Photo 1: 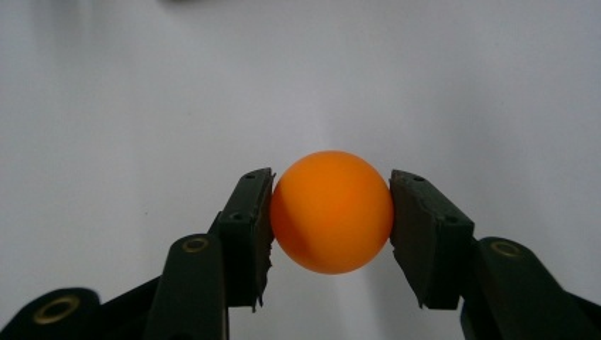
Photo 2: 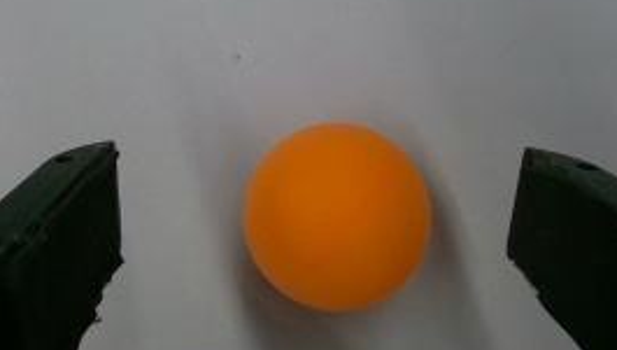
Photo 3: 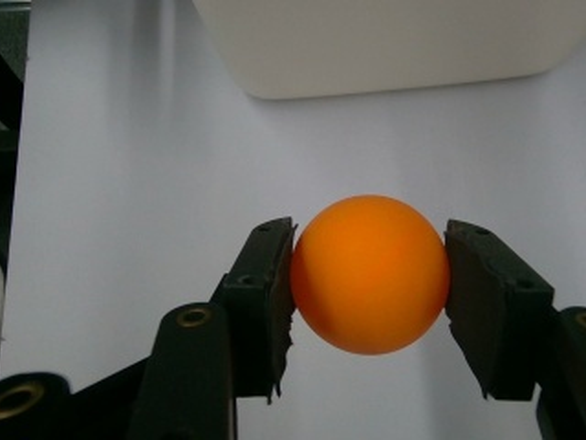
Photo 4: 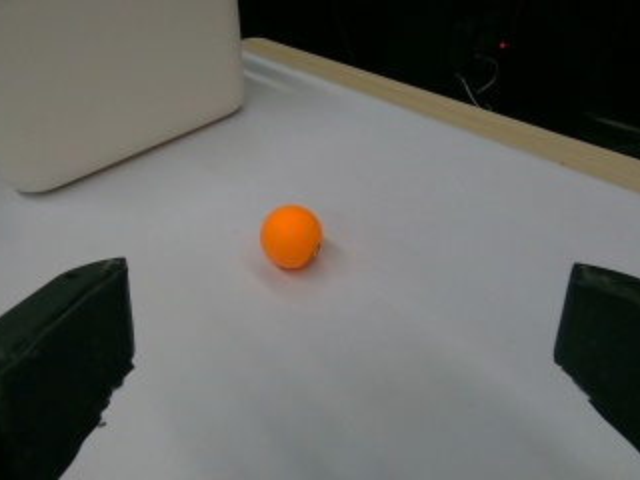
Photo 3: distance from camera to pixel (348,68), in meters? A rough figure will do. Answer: Looks like 0.25 m.
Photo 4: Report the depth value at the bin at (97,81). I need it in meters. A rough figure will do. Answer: Around 0.33 m.
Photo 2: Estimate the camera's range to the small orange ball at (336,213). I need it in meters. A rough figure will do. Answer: 0.10 m from the camera.
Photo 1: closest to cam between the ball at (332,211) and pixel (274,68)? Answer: The ball at (332,211), by the look of it.
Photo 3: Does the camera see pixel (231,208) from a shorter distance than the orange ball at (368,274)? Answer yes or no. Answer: no
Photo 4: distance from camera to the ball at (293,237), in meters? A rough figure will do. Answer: It's roughly 0.26 m from the lens.
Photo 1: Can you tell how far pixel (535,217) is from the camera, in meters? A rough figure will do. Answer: Approximately 0.18 m.
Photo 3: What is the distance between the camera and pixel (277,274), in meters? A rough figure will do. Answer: 0.07 m from the camera.
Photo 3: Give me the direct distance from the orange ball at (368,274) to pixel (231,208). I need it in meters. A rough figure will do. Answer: Best guess: 0.21 m.
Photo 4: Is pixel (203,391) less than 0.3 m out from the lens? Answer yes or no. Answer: yes
